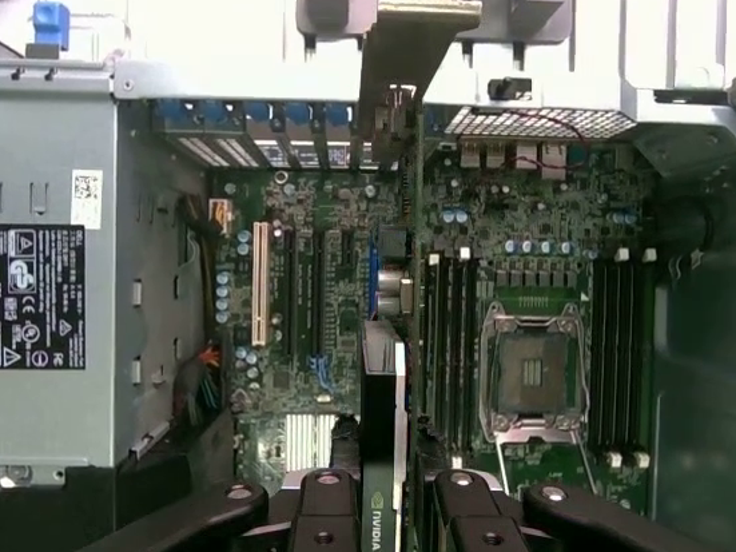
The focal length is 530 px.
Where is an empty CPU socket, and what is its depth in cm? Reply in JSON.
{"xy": [530, 373], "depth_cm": 38.3}
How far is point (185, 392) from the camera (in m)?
0.310
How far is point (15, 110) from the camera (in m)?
0.229
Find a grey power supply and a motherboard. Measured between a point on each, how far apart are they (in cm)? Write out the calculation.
Grey power supply: at (42, 310), depth ≈ 23.1 cm
Motherboard: at (468, 296), depth ≈ 38.1 cm
Gap in the image plane ≈ 21.9 cm
Depth gap = 38.1 - 23.1 = 15.0 cm
Distance = sqrt(gap in the image plane^2 + depth gap^2) = sqrt(21.9^2 + 15.0^2) = 26.5 cm
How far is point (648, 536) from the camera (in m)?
0.086
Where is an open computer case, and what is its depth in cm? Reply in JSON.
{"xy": [708, 350], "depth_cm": 33.0}
